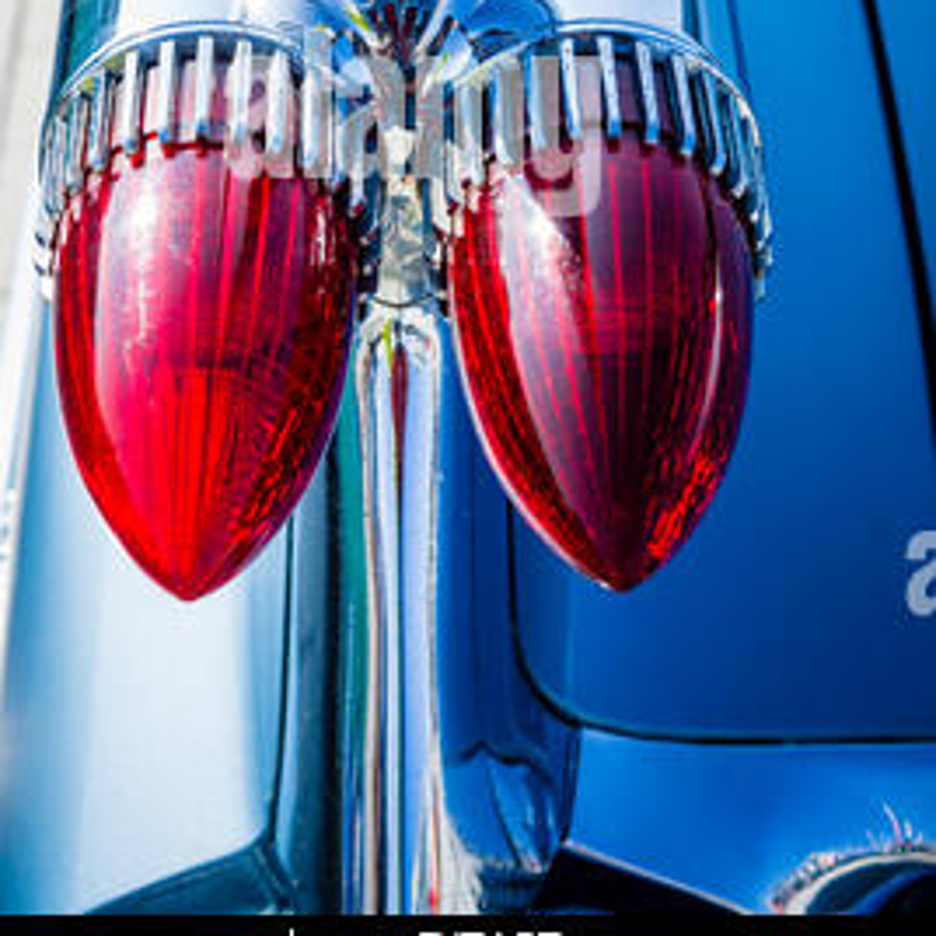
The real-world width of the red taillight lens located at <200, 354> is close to 72 mm.
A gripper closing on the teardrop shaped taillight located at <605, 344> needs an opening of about 72 mm.
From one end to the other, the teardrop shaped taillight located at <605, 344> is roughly 116 mm.
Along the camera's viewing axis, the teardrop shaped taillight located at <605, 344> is 520 mm out.
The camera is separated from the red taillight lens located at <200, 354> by 519 mm.
